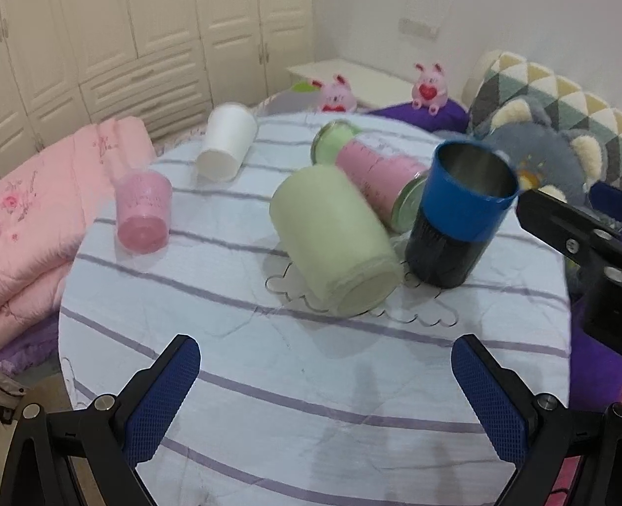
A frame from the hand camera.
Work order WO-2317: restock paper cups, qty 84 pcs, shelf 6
Question: Where along the depth axis is the pink-labelled jar located at <375, 171>, counting from the camera? Roughly is fine.
Answer: 10 inches.

Question: Is the white cup located at <226, 141> further back in the scene than point <118, 352>?
Answer: Yes.

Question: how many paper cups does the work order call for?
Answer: 84 pcs

Question: Measure the straight-line distance from the pale green cup located at <335, 240> to the small pink cup located at <142, 211>. Roughly is fine.
Answer: 7 inches.

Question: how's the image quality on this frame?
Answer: a bit soft and grainy, evenly lit

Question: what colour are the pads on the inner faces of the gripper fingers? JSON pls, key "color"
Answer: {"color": "blue"}

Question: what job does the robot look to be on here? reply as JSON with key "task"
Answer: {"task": "handling cups and containers on a table"}

